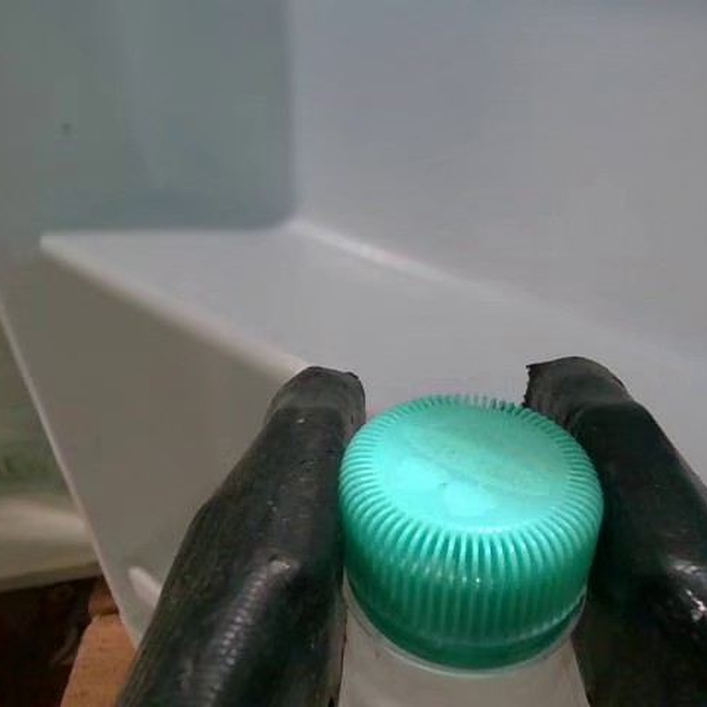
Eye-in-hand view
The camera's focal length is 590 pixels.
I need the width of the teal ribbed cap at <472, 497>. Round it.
About 3 centimetres.
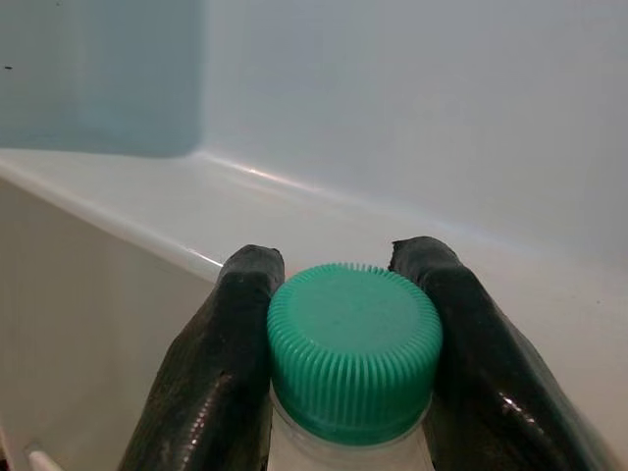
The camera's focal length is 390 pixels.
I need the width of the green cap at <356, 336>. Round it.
About 3 centimetres.
